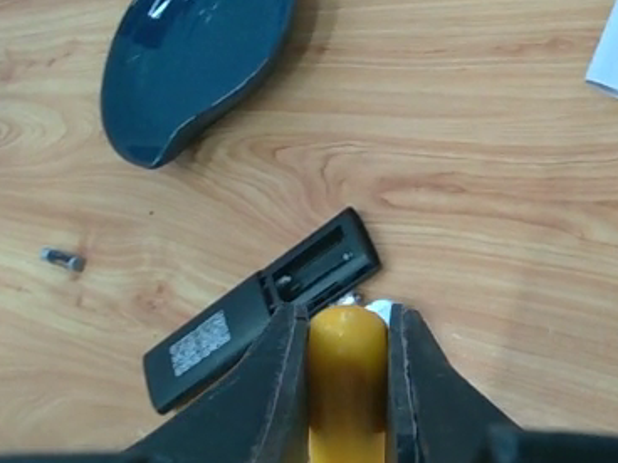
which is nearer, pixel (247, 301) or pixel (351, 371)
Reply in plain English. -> Between pixel (247, 301) and pixel (351, 371), the one closer to the camera is pixel (351, 371).
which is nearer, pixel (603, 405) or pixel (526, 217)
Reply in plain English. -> Between pixel (603, 405) and pixel (526, 217), the one closer to the camera is pixel (603, 405).
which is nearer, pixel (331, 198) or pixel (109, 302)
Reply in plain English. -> Between pixel (331, 198) and pixel (109, 302), the one closer to the camera is pixel (331, 198).
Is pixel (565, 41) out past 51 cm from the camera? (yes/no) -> No.
